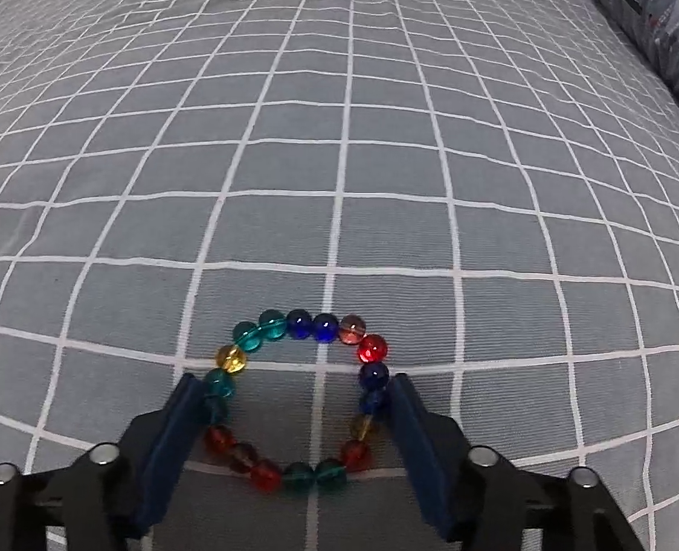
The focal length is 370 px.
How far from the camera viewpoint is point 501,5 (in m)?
0.372

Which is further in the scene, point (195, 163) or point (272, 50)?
point (272, 50)

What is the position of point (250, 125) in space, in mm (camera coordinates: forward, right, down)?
(183, -46, -80)

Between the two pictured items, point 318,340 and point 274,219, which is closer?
point 318,340

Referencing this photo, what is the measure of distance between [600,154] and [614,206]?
0.187ft

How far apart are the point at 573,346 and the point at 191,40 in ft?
1.092

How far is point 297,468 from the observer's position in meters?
0.099

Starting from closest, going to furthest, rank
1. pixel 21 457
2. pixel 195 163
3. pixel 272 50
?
pixel 21 457, pixel 195 163, pixel 272 50

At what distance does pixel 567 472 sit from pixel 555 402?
0.090 ft

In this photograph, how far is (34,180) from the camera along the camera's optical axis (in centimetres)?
15.5

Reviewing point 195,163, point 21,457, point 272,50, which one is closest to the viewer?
point 21,457

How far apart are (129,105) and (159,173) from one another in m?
0.083

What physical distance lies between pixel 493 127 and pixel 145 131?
0.206 meters

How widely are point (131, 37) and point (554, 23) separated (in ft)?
1.755

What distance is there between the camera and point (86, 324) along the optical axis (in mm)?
117

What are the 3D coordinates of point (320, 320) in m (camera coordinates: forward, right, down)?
(0.125, -0.006, 0.015)

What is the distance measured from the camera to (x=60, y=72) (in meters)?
0.226

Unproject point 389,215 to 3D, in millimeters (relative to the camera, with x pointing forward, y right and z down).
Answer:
(155, 21, -25)

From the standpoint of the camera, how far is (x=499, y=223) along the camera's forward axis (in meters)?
0.159

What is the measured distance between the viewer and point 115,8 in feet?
1.023

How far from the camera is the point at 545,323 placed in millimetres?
134

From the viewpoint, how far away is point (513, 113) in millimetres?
219

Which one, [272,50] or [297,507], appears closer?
[297,507]
